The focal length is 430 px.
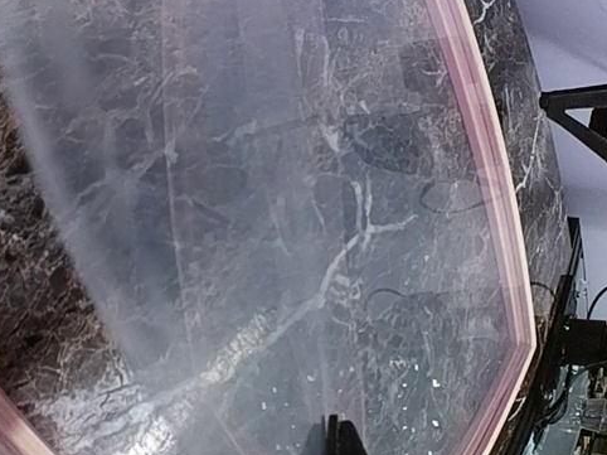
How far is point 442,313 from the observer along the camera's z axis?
0.257 metres

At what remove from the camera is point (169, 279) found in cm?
13.3

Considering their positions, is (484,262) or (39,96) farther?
(484,262)

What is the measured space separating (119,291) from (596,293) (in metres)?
0.776

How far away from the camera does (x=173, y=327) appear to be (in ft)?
0.439

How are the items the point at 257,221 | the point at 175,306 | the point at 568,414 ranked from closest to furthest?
1. the point at 175,306
2. the point at 257,221
3. the point at 568,414

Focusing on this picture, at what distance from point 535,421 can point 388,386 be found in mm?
366

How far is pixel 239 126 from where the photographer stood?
0.151 meters

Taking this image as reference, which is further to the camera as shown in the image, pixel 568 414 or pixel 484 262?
pixel 568 414

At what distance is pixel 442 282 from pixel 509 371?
15.6 centimetres

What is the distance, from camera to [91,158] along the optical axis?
11.4 cm

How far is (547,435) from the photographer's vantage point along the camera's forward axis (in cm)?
50.4

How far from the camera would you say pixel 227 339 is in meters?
0.148

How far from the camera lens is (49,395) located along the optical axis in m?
0.104

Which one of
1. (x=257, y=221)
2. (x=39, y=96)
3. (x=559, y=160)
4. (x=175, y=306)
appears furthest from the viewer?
(x=559, y=160)

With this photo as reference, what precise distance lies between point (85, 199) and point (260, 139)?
69mm

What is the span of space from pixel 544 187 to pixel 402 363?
1.087 feet

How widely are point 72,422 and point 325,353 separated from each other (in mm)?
109

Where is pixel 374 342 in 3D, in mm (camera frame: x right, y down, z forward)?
(35, 57, 208)

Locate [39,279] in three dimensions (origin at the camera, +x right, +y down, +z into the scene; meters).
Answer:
(-0.073, 0.015, 0.104)

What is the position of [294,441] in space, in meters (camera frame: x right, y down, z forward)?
(-0.004, 0.091, 0.170)

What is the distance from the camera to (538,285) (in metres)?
0.419

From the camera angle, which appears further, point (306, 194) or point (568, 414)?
point (568, 414)
